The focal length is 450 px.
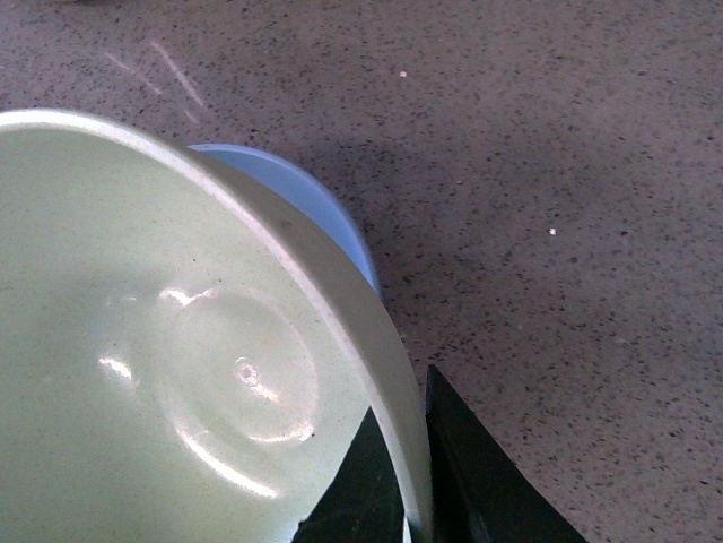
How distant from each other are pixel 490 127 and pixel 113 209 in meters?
0.176

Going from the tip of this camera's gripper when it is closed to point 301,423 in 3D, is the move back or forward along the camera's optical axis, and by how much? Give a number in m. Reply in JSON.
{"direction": "forward", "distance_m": 0.035}

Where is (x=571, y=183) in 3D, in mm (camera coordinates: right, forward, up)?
(100, 213, 44)

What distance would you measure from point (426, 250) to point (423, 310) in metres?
0.029

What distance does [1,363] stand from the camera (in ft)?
0.412

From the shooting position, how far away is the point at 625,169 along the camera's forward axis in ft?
0.692

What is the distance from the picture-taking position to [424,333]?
0.701ft

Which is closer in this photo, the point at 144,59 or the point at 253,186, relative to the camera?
the point at 253,186

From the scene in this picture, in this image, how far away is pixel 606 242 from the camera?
0.683 ft

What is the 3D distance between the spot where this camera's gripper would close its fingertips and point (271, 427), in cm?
5.7

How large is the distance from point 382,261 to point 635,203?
122mm

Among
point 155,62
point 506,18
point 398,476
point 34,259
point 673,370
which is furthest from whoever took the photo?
point 155,62

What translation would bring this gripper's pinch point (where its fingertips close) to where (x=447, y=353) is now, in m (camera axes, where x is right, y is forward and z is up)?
(0.032, 0.111, -0.013)

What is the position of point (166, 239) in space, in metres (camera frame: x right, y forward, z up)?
(-0.054, 0.123, 0.010)

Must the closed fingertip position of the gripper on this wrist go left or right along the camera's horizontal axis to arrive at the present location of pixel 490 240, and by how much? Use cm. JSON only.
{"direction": "right", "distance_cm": 5.4}

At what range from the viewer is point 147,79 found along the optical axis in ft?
0.817

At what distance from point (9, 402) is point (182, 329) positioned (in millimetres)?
50

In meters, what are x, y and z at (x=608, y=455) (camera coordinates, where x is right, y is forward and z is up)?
(0.109, 0.198, -0.079)

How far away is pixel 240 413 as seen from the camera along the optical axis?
14.1 cm

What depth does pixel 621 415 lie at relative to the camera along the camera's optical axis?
199mm

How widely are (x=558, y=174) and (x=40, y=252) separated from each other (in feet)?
0.683

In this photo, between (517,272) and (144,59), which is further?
(144,59)

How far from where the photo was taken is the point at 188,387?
143 mm

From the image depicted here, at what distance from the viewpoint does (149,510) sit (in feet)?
0.452

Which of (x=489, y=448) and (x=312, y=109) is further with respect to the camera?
(x=312, y=109)

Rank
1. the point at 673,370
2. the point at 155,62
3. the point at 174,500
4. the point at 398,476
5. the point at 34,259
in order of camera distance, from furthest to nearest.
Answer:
the point at 155,62, the point at 673,370, the point at 174,500, the point at 34,259, the point at 398,476

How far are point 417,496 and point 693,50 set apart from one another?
0.253 m
